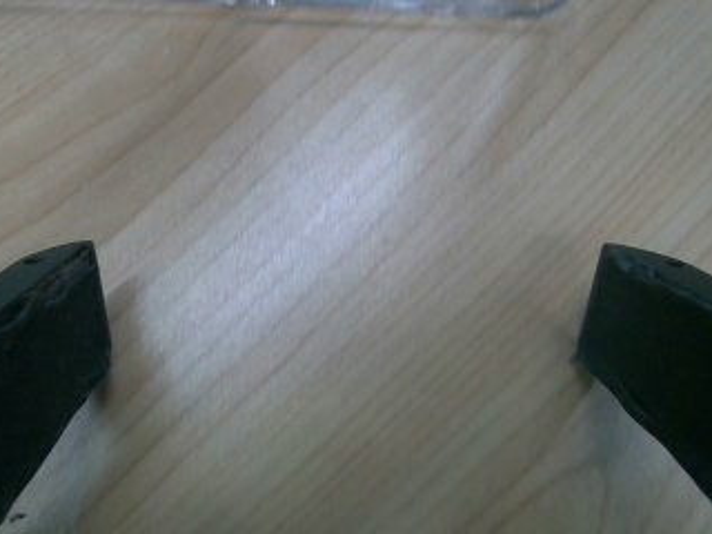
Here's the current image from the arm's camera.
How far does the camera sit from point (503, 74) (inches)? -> Approximately 4.8 inches
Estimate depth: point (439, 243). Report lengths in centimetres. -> Approximately 10.6 centimetres
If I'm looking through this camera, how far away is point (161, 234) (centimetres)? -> Approximately 10.0 centimetres
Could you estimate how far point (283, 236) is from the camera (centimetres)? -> Approximately 10.3 centimetres
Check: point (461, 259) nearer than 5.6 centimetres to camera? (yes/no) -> No
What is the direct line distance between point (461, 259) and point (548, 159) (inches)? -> Approximately 1.3 inches
